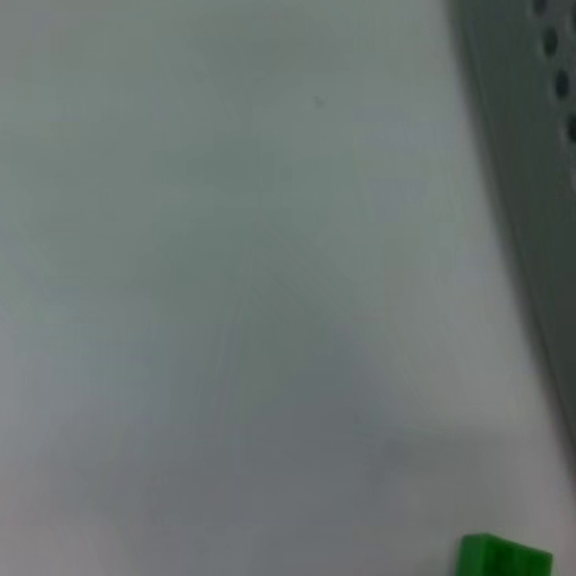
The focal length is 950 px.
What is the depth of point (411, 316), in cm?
22.3
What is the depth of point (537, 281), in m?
0.229
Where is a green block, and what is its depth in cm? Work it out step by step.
Location: (478, 548)
Endpoints: (460, 554), (549, 554)
Size in pixels = 549 − 460 = 89 px
Real size ≈ 2.0 cm
Distance from the camera = focal length × real size / size in pixels = 950 × 2.0 / 89 = 21.3 cm
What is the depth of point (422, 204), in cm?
23.4
